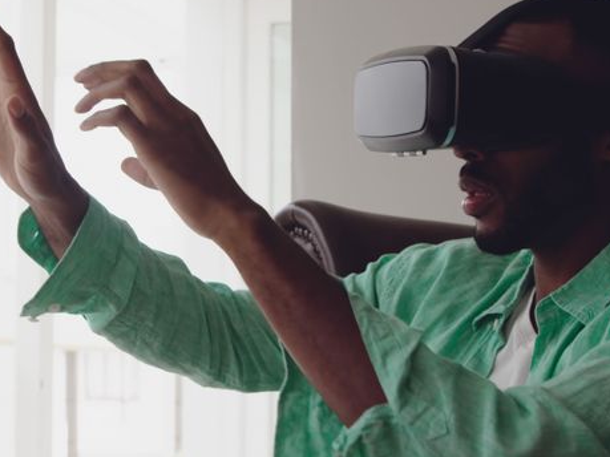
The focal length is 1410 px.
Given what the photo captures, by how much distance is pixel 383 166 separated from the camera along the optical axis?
2329 mm

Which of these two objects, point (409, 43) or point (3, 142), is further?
point (409, 43)

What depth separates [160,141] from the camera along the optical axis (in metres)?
0.87

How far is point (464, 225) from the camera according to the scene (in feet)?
6.42

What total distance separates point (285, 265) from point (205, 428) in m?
3.82

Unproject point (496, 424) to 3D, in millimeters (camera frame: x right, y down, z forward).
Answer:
(113, 116, 848)

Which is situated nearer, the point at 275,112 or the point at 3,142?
the point at 3,142

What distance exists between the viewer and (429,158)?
7.58 ft

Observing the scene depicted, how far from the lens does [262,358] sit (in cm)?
131

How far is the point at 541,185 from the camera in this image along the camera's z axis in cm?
109

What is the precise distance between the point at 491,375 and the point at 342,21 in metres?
1.22

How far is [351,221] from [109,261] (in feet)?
2.02

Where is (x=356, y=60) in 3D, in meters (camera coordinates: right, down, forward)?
(0.09, -0.28, 2.34)

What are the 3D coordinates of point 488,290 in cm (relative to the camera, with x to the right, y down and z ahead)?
(17, 6, 133)

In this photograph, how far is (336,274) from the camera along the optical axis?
167cm

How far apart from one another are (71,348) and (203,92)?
0.96 m

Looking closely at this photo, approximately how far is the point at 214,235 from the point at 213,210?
0.02 m

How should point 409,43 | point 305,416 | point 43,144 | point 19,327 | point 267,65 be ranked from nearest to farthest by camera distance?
point 43,144, point 305,416, point 409,43, point 19,327, point 267,65

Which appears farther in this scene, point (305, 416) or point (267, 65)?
point (267, 65)

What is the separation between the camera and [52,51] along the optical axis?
3.65 meters

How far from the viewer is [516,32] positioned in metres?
1.09

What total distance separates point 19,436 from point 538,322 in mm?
2631

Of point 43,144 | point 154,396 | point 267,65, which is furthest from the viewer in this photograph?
point 154,396
